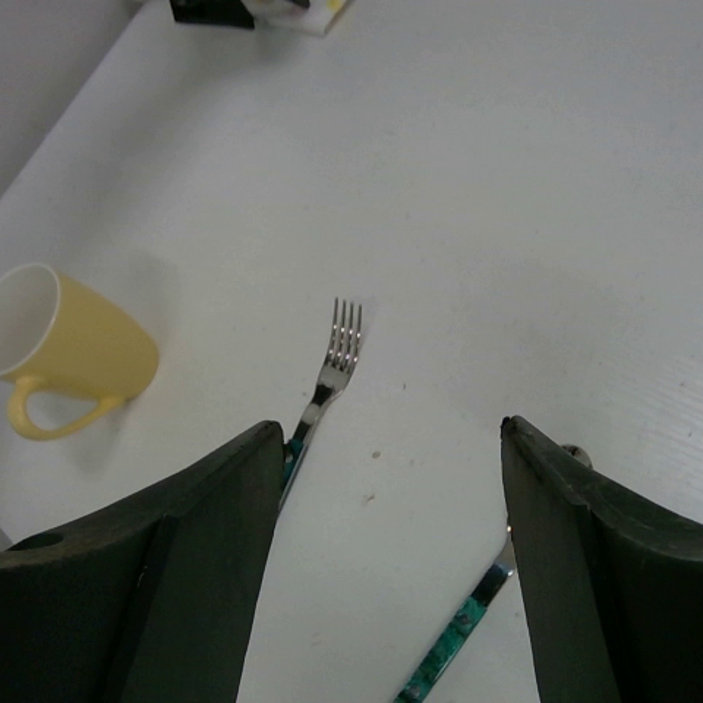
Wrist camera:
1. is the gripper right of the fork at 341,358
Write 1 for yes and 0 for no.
1
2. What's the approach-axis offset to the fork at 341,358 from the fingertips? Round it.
Around 7 inches to go.
